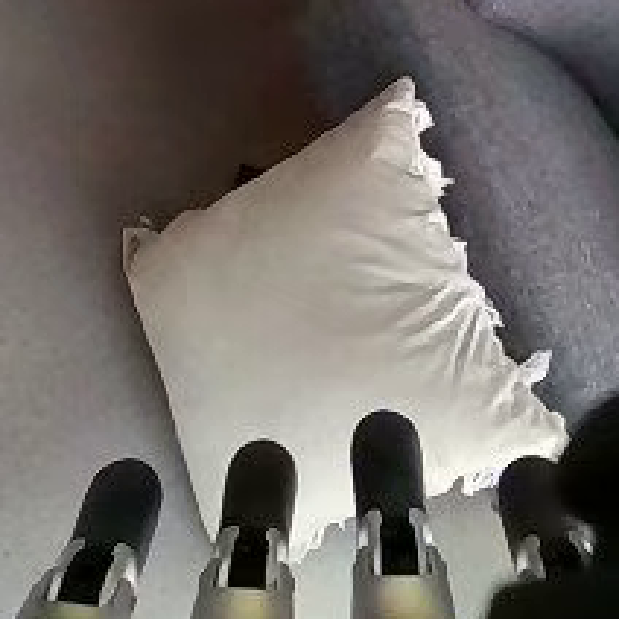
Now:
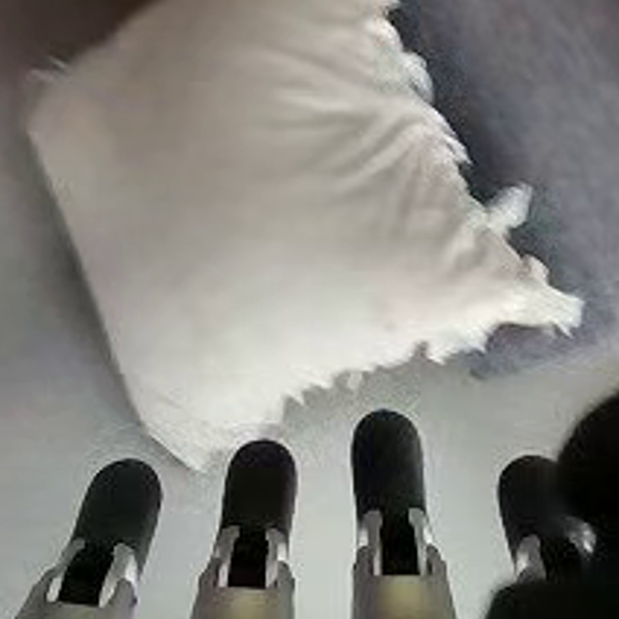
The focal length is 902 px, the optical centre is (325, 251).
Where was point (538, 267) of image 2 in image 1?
[559, 418]
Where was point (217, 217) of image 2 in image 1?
[302, 363]
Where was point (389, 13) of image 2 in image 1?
[440, 204]
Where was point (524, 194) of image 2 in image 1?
[547, 356]
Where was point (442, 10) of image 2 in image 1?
[482, 205]
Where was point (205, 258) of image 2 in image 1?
[288, 396]
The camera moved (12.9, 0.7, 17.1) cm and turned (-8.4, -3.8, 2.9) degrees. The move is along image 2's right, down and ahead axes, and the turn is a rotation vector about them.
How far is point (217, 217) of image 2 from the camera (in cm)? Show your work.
Match in image 1: (302, 363)
Lens distortion: small
Without the rotation = (302, 363) rotated by (8.4, 3.8, -2.9) degrees = (364, 230)
Disparity in x = 364 − 217 = 147 px
Pixels from centre = 364 − 325 = 39 px
Depth = (focal length × move right − pixels from centre × move ahead) ÷ disparity = (902 × 12.9 − 39 × 17.1) ÷ 147 = (11635.8 − 666.9) ÷ 147 = 10968.9 ÷ 147 = 74.6 cm
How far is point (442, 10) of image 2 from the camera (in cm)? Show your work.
Match in image 1: (482, 205)
Lens distortion: small
Without the rotation = (482, 205) rotated by (8.4, 3.8, -2.9) degrees = (542, 59)
Disparity in x = 542 − 442 = 100 px
Pixels from centre = 542 − 325 = 217 px
Depth = (focal length × move right − pixels from centre × move ahead) ÷ disparity = (902 × 12.9 − 217 × 17.1) ÷ 100 = (11635.8 − 3710.7) ÷ 100 = 7925.1 ÷ 100 = 79.3 cm
